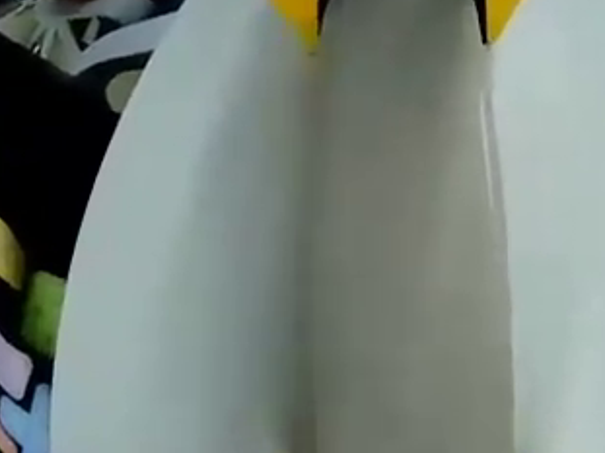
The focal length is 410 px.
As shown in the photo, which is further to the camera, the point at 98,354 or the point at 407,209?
the point at 98,354

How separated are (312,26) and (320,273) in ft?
0.33

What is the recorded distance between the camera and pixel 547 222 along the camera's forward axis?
4.72 inches

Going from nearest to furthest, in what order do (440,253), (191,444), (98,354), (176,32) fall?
(440,253) → (191,444) → (98,354) → (176,32)

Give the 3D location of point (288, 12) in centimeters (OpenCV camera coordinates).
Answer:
(-1.0, -8.3, 14.5)

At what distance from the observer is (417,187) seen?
0.353ft

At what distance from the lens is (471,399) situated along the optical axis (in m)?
0.09

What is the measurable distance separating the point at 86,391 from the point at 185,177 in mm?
95

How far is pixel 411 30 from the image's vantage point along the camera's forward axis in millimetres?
127

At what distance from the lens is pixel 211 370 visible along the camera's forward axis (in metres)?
0.13

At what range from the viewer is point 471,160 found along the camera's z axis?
0.354ft

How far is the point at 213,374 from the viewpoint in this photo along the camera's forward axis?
131mm

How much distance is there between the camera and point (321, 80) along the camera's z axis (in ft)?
0.43

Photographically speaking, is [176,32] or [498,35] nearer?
[498,35]

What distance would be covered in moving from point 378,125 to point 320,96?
2.5cm

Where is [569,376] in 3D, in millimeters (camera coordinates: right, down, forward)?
(82, 46, 102)

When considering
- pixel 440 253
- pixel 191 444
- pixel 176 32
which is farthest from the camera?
pixel 176 32

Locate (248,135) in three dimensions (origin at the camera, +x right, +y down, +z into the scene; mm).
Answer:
(-22, -36, 159)

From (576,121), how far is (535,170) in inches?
1.24

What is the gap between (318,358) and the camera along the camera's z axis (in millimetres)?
100

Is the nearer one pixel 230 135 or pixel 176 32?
pixel 230 135

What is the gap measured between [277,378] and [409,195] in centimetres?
7.0

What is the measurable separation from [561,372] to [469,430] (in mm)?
45
